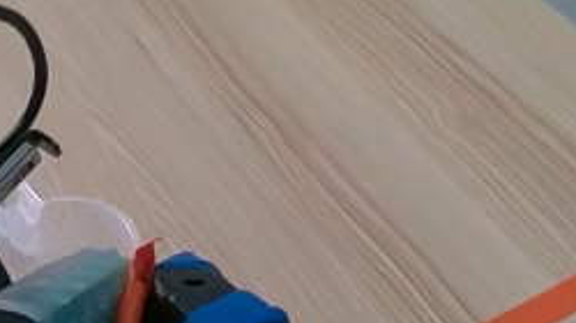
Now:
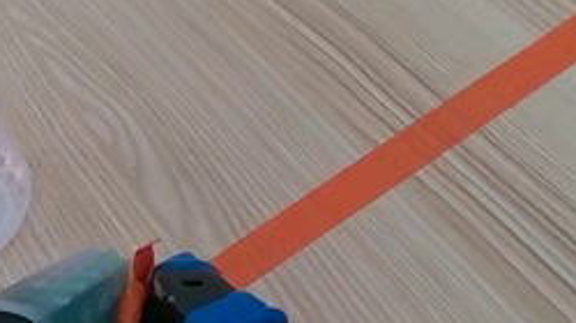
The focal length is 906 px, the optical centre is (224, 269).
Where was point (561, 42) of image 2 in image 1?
[571, 291]
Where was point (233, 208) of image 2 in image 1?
out of view
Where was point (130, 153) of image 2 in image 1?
out of view
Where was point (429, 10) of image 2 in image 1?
[473, 247]
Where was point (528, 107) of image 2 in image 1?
out of view
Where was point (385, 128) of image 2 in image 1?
out of view
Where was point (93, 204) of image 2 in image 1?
out of view
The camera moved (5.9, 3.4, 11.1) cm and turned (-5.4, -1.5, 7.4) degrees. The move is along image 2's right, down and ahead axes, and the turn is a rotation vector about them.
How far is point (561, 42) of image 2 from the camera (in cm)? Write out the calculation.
Match in image 1: (571, 291)
Lens distortion: small
Without the rotation = (571, 291) rotated by (5.4, 1.5, -7.4) degrees = (594, 158)
Shift in y = 158 - 42 = 116 px
Pixels from centre = 158 - 269 = -111 px
Depth = (focal length · move down - pixels from centre · move ahead) / shift = (906 · 3.4 - (-111) · 11.1) / 116 = (3080.4 - (-1232.1)) / 116 = 4312.5 / 116 = 37.2 cm
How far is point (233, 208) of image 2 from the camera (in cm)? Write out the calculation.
Match in image 1: out of view, so can't triangulate
Depth by eye ≈ 36.8 cm
